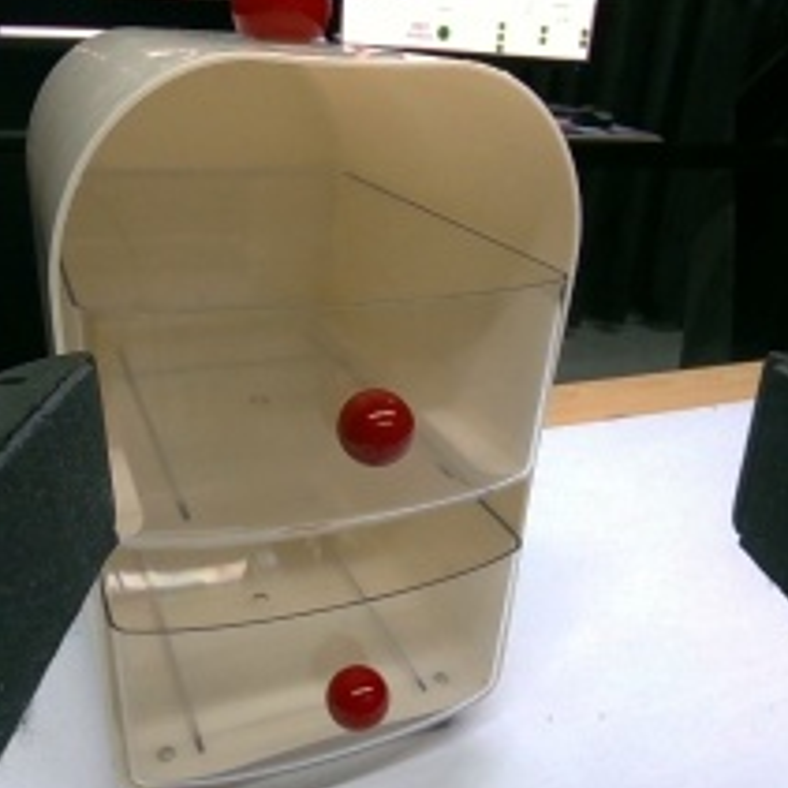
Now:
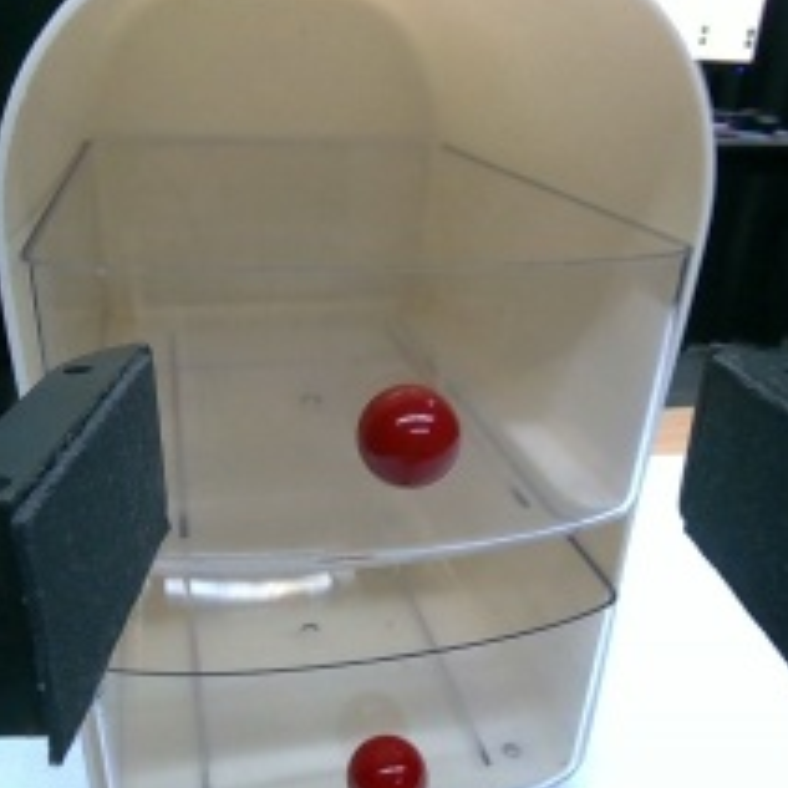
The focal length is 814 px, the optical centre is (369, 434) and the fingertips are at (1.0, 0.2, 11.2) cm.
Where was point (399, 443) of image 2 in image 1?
[371, 433]
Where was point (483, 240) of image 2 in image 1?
[390, 256]
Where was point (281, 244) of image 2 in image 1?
[211, 262]
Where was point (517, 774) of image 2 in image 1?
[448, 695]
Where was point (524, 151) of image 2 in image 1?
[424, 185]
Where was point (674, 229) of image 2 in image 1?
[554, 260]
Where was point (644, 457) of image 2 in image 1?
[538, 431]
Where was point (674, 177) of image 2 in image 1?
[552, 217]
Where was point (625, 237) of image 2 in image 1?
[515, 264]
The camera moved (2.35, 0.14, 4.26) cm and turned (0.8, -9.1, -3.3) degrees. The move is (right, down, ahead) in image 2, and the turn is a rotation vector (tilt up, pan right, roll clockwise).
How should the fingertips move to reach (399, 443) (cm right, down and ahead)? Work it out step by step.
Match in image 1: (371, 433)
Lens distortion: small
With the camera's turn undone = (371, 433) rotated by (-0.8, 9.1, 3.3) degrees = (501, 448)
Shift in x = 501 - 399 = 102 px
Pixels from centre = 501 - 369 = 132 px
Depth = (focal length × move right - pixels from centre × move ahead) / shift = (814 × 2.35 - 132 × 4.26) / 102 = (1912.9 - 562.32) / 102 = 1350.58 / 102 = 13.2 cm
Right of the camera = (x - centre x) × depth / focal length = (399 - 369) × 13.2 / 814 = 0.5 cm
Down from the camera = (y - centre y) × depth / focal length = (443 - 434) × 13.2 / 814 = 0.1 cm
Offset = (right, down, depth) - fingertips = (0.5, 0.1, 13.2) - (1.0, 0.2, 11.2) = (-0.5, -0.1, 2.0) cm
Is that point where the fingertips would close? no
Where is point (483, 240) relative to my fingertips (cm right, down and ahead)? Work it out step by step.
Match in image 1: (390, 256)
Lens distortion: small
With the camera's turn undone = (390, 256) rotated by (-0.8, 9.1, 3.3) degrees = (531, 270)
Shift in x = 531 - 483 = 48 px
Pixels from centre = 531 - 369 = 162 px
Depth = (focal length × move right - pixels from centre × move ahead) / shift = (814 × 2.35 - 162 × 4.26) / 48 = (1912.9 - 690.12) / 48 = 1222.78 / 48 = 25.5 cm
Right of the camera = (x - centre x) × depth / focal length = (483 - 369) × 25.5 / 814 = 3.6 cm
Down from the camera = (y - centre y) × depth / focal length = (240 - 434) × 25.5 / 814 = -6.1 cm
Offset = (right, down, depth) - fingertips = (3.6, -6.1, 25.5) - (1.0, 0.2, 11.2) = (2.6, -6.3, 14.3) cm
Is that point where the fingertips would close? no
